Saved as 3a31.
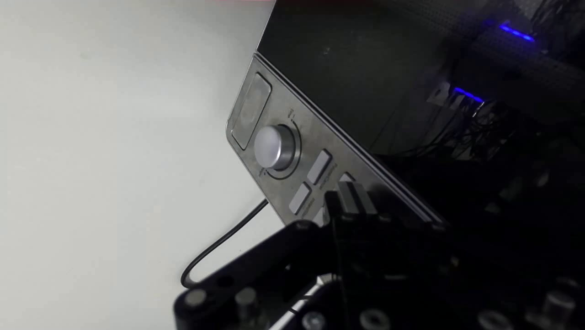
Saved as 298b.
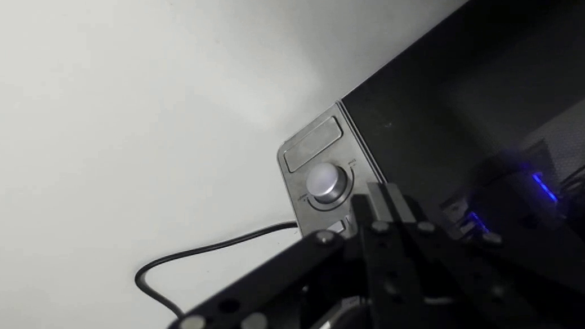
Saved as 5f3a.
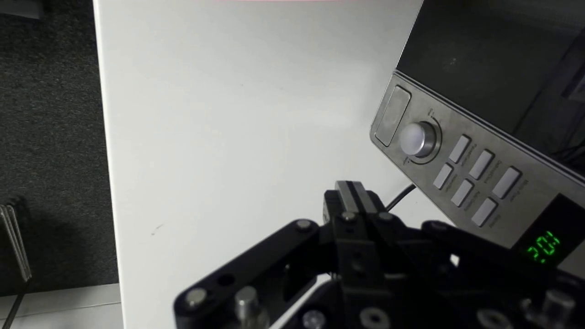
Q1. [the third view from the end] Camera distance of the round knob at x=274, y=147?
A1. 21.1 cm

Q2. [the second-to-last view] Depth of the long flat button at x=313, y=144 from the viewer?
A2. 33.9 cm

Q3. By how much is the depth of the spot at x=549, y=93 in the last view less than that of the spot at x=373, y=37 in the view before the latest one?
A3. 12.8 cm

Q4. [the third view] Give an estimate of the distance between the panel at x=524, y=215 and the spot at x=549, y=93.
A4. 7.9 cm

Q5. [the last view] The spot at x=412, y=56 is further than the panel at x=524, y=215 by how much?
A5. 9.2 cm

